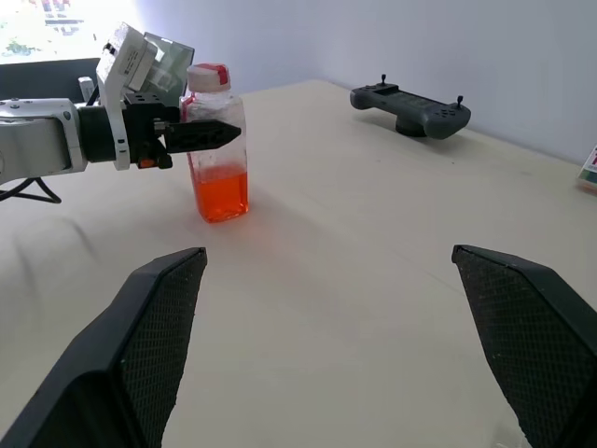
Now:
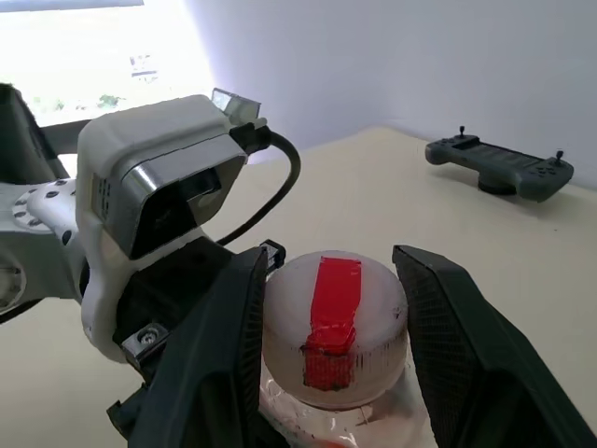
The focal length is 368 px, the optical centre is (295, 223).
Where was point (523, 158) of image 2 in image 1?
[433, 103]
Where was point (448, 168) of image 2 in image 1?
[371, 114]
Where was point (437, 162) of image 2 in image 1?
[361, 107]
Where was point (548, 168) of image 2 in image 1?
[449, 110]
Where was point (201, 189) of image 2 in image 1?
moved
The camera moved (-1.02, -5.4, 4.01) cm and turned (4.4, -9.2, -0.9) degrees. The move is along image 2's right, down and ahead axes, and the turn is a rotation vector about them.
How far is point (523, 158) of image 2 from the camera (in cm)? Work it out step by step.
In image 1: (433, 103)
Lens distortion: small
With the camera's turn undone = (433, 103) rotated by (-4.4, 9.2, 0.9) degrees = (503, 128)
Disparity in y = 128 - 158 = -30 px
Pixels from centre = 128 - 223 = -95 px
Depth = (focal length · move down - pixels from centre · move ahead) / disparity = (368 · (-5.4) - (-95) · 4.01) / (-30) = (-1987.2 - (-380.95)) / (-30) = -1606.25 / (-30) = 53.5 cm
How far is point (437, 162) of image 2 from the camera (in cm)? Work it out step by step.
In image 1: (361, 107)
Lens distortion: small
With the camera's turn undone = (361, 107) rotated by (-4.4, 9.2, 0.9) degrees = (424, 135)
Disparity in y = 135 - 162 = -27 px
Pixels from centre = 135 - 223 = -88 px
Depth = (focal length · move down - pixels from centre · move ahead) / disparity = (368 · (-5.4) - (-88) · 4.01) / (-27) = (-1987.2 - (-352.88)) / (-27) = -1634.32 / (-27) = 60.5 cm
